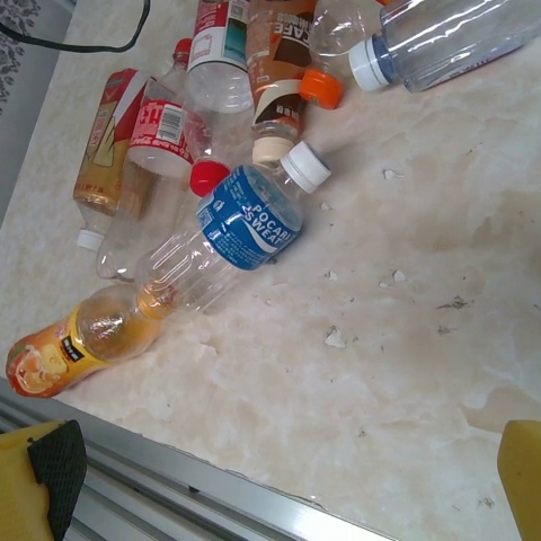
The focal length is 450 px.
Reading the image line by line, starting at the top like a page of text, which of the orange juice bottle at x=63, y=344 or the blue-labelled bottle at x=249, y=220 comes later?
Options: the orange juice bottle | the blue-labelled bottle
the orange juice bottle

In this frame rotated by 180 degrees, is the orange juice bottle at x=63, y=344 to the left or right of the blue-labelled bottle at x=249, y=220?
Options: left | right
right

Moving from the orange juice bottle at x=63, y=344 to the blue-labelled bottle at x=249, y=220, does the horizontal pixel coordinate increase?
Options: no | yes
yes

